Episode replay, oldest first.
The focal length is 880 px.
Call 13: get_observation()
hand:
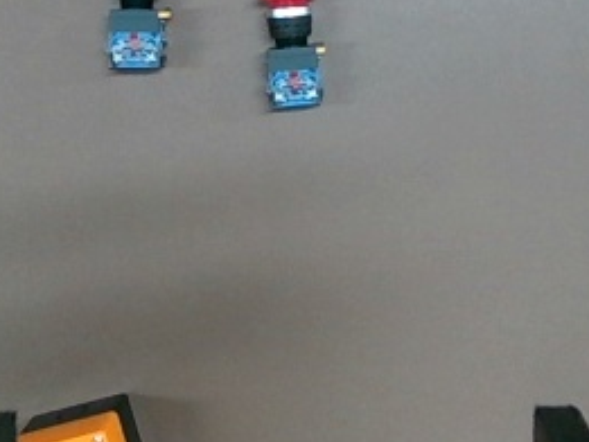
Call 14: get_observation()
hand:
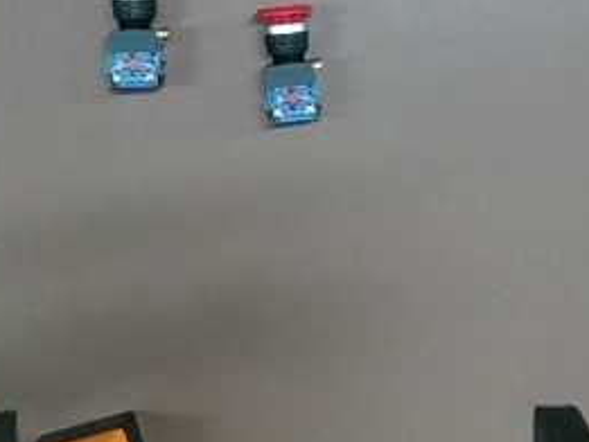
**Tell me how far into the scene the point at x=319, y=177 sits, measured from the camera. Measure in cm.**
60.9 cm

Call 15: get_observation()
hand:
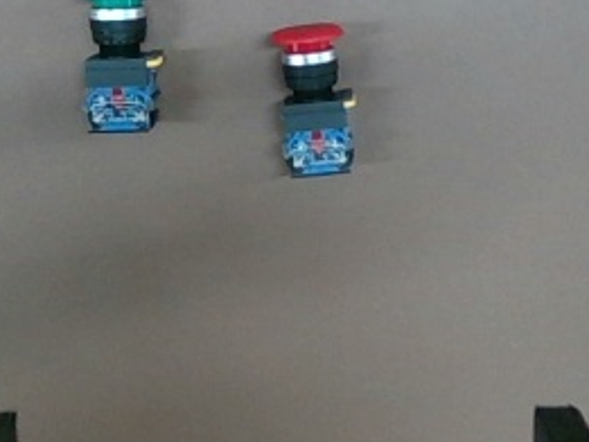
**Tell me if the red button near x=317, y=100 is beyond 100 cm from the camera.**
no

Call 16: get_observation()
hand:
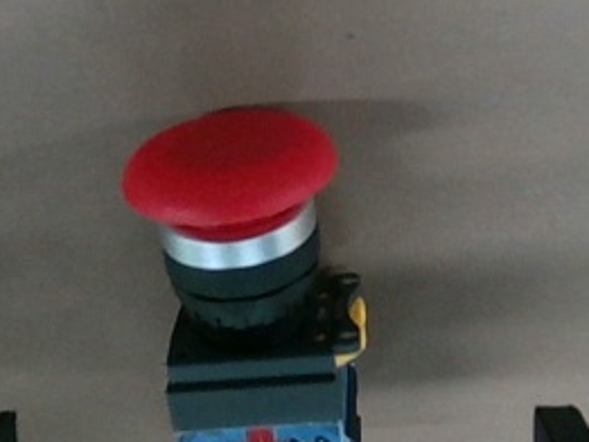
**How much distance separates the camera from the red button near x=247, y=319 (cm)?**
16.7 cm

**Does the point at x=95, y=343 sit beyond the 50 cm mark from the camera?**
no

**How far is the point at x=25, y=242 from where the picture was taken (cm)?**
19.5 cm

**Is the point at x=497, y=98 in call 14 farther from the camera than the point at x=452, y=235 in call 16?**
yes

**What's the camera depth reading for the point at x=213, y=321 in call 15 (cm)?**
51.9 cm

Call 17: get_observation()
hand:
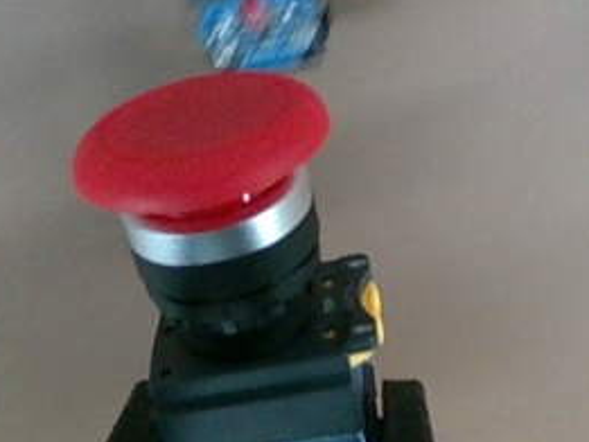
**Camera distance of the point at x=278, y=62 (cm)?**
24.7 cm

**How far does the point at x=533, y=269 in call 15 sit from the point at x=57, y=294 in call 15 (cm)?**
27.4 cm

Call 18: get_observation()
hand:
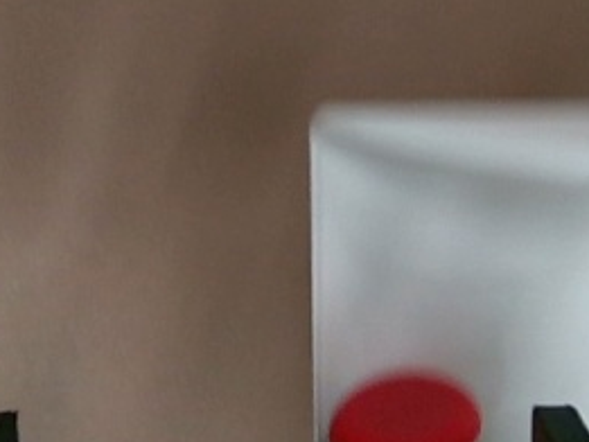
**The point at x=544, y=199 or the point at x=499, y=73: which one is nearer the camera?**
the point at x=544, y=199

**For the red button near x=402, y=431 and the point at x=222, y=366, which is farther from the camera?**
the point at x=222, y=366

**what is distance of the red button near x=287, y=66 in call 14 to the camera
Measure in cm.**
56.5 cm

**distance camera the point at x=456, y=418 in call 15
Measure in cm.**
52.7 cm

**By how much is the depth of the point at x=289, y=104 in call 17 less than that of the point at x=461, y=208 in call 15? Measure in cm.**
35.6 cm

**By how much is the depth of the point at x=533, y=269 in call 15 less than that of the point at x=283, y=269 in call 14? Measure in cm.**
12.5 cm

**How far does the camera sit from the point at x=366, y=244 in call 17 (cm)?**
31.4 cm

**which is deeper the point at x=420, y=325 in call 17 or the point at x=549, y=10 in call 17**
the point at x=420, y=325 in call 17

